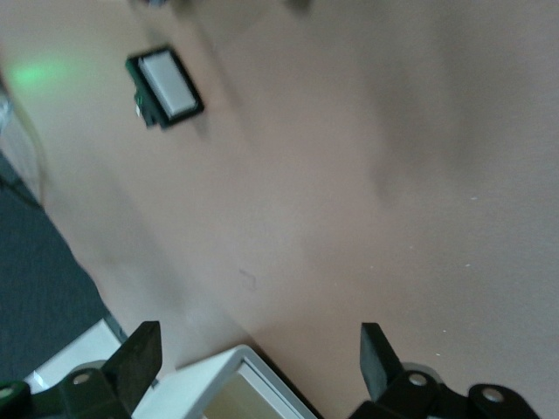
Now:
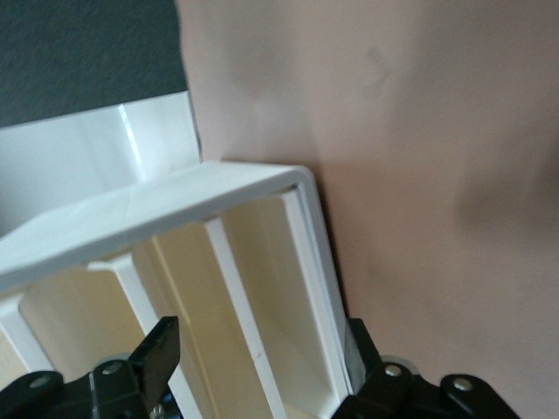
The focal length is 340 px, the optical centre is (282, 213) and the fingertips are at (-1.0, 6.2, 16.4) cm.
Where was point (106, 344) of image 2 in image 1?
out of view
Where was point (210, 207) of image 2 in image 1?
[194, 413]
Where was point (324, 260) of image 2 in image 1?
[295, 404]
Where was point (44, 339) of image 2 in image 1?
out of view
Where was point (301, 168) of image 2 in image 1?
[241, 346]
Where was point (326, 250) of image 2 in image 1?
[292, 396]
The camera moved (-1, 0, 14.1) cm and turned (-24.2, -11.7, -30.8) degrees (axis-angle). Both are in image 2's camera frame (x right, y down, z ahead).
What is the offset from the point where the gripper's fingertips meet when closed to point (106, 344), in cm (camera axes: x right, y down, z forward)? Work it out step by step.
Same point in image 1: out of view, so can't triangulate
Depth by eye ≈ 28.4 cm
Right of the camera ≈ -14.9 cm
Down from the camera ≈ 11.1 cm
Offset = (right, down, depth) - fingertips = (-14.9, 11.1, 28.4) - (-1.0, 6.2, 16.4) = (-13.9, 4.9, 12.0) cm
Would closing now pinch that exact spot? no
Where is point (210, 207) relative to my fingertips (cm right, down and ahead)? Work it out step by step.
Same point in image 1: (194, 413)
Lens distortion: small
With the camera's turn undone = (194, 413) rotated by (24.2, 11.7, 30.8) degrees = (228, 208)
Disparity in x = 228 - 210 = 18 px
Pixels from centre = 228 - 282 = -54 px
Depth = (focal length · move right - pixels from centre · move ahead) / disparity = (340 · (-1) - (-54) · 14.1) / 18 = (-340 - (-761.4)) / 18 = 421.4 / 18 = 23.4 cm
Right of the camera = (x - centre x) · depth / focal length = (210 - 282) · 23.4 / 340 = -5.0 cm
Down from the camera = (y - centre y) · depth / focal length = (207 - 213) · 23.4 / 340 = -0.4 cm
Offset = (right, down, depth) - fingertips = (-5.0, -0.4, 23.4) - (-1.0, 6.2, 16.4) = (-4.0, -6.6, 7.0) cm
Would closing now pinch that exact spot? no
